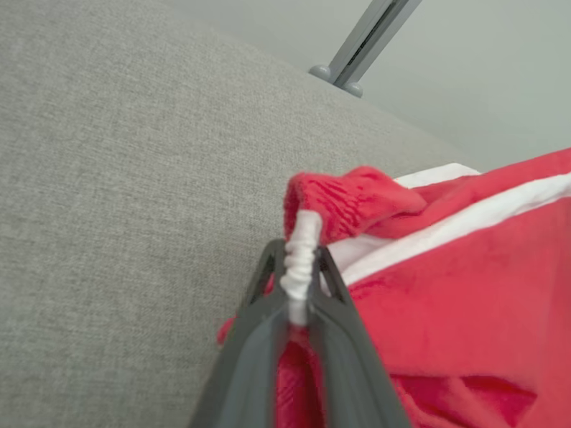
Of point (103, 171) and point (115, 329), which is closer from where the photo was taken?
point (115, 329)

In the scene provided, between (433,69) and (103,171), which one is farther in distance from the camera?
(433,69)

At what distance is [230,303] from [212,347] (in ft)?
0.061

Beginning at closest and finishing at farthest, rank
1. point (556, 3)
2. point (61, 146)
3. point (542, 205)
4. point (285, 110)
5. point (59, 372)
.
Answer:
point (59, 372) < point (61, 146) < point (542, 205) < point (285, 110) < point (556, 3)

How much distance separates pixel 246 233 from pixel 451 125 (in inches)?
28.23

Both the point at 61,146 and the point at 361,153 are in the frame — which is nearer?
the point at 61,146

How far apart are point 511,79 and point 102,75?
2.400 feet

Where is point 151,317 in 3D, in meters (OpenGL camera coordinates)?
(-0.046, -0.036, -0.123)

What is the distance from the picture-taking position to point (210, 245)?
15.0 cm

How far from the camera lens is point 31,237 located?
0.120 m

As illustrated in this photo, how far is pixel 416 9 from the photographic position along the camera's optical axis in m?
0.561

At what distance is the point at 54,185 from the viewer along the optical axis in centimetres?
13.5

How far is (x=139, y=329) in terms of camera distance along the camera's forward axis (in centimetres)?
11.9

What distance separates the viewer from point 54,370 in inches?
4.05

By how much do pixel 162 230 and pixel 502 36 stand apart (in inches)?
27.17

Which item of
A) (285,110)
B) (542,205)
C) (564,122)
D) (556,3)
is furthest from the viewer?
(564,122)

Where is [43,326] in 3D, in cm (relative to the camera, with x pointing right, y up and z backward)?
(-7.3, -3.4, -10.8)

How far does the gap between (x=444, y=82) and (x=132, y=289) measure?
702 millimetres

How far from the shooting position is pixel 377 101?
695mm

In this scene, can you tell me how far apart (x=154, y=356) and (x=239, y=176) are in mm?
96

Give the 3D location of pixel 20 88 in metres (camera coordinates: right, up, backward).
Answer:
(-0.112, 0.053, -0.154)

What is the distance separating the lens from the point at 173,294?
131 millimetres

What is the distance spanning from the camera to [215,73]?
0.235 metres
